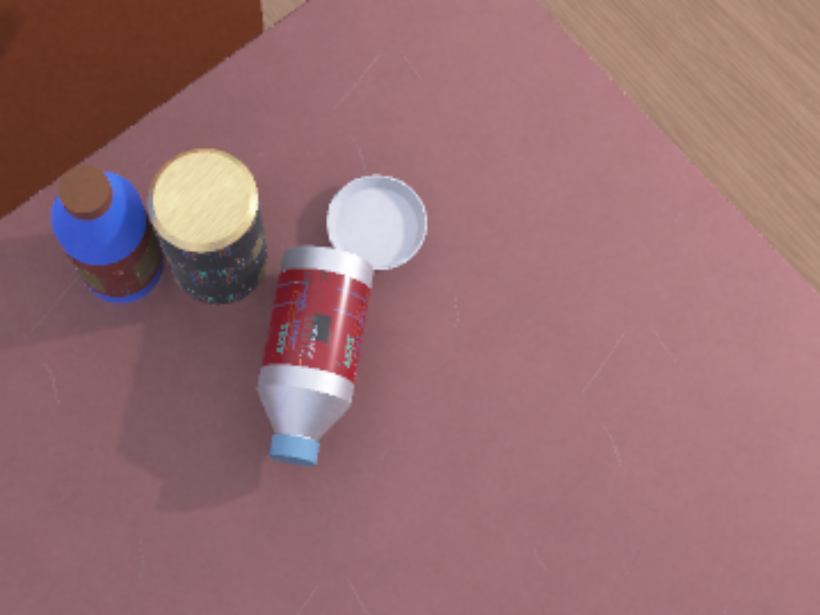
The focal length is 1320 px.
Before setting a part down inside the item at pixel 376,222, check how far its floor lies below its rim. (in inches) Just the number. 0.4
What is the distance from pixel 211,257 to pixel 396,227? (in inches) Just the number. 6.5
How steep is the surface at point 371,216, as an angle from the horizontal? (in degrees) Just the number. 0
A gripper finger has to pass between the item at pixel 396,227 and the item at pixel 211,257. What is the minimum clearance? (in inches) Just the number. 1.7
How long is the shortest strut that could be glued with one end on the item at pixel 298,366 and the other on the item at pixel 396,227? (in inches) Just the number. 0.2
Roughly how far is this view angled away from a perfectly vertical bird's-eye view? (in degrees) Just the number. 16
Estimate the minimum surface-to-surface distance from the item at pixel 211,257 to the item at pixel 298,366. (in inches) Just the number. 0.5
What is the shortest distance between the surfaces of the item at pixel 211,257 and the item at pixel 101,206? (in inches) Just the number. 0.2
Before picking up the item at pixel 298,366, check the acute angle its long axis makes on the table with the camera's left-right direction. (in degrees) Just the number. 81
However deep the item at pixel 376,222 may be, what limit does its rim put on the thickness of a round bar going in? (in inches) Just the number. 2.6
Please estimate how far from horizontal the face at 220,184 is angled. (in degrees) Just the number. 0
